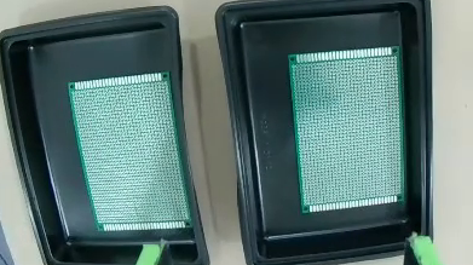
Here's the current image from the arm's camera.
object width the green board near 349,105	7.9cm.
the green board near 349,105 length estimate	11.8cm.
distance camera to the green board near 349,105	31.3cm.
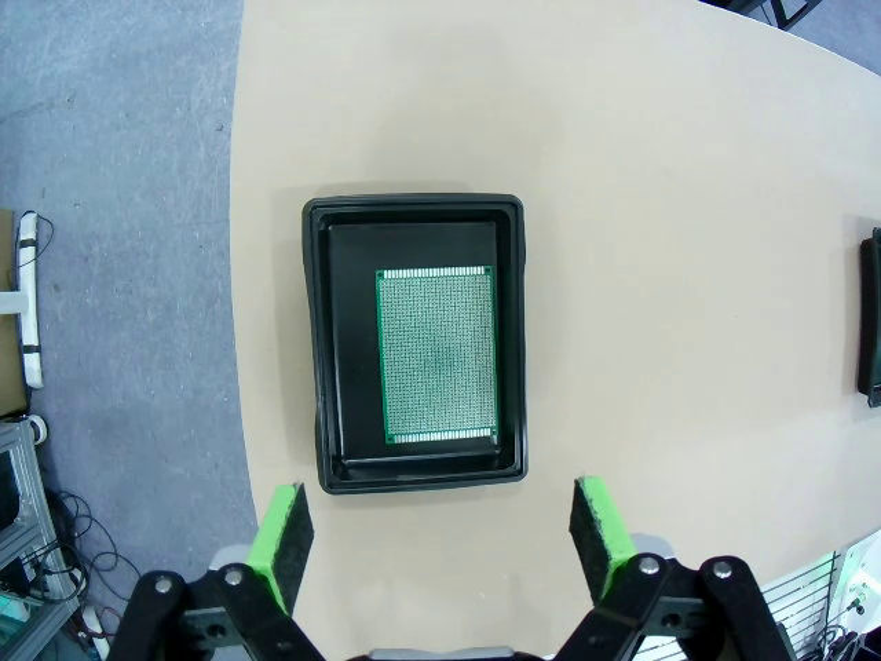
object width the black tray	13.4cm.
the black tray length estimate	19.0cm.
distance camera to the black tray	32.4cm.
